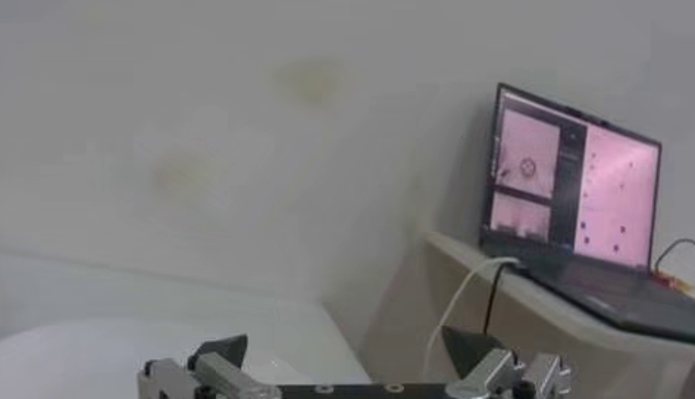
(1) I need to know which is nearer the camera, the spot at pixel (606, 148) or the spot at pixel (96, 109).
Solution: The spot at pixel (96, 109)
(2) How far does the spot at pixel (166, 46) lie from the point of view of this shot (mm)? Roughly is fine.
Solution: 632 millimetres
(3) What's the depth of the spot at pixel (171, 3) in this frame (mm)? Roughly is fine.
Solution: 626 millimetres
